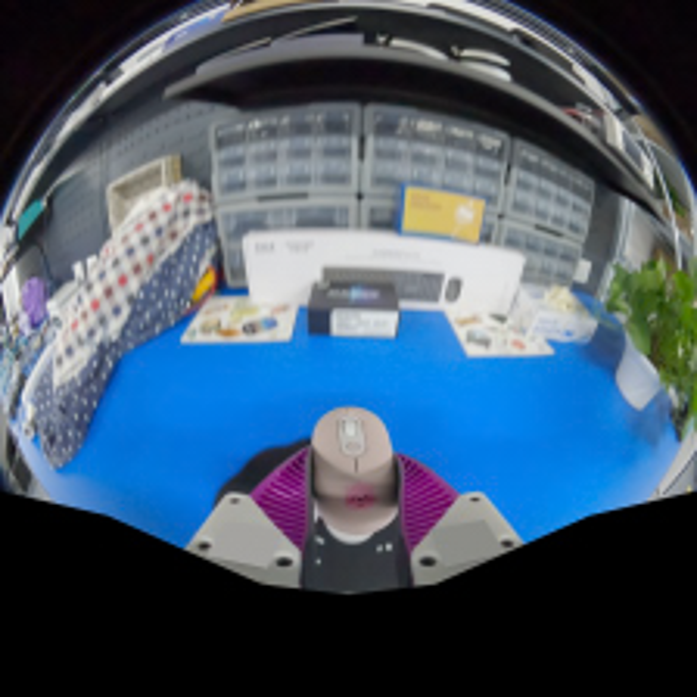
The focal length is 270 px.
[request] Is the camera closer to the spot at (306,409) than to the spot at (499,281)? Write 1 for yes and 0 for no.
[reply] 1
[request] What distance is the spot at (378,365) from the camera at? Answer in a sentence.
[reply] I'd estimate 39.4 centimeters.
[request] Please report the distance between the lens and the spot at (172,303). Answer in a sentence.
[reply] The depth is 43.2 centimeters.
[request] What distance separates the spot at (234,325) from the camera? Answer in a sentence.
[reply] The spot at (234,325) sits about 46.4 centimeters away.
[request] the depth at the spot at (346,272)? Tell me briefly.
[reply] Depth: 47.1 centimeters.
[request] Depth of the spot at (191,247) from the viewer? Tell me briefly.
[reply] 44.8 centimeters.
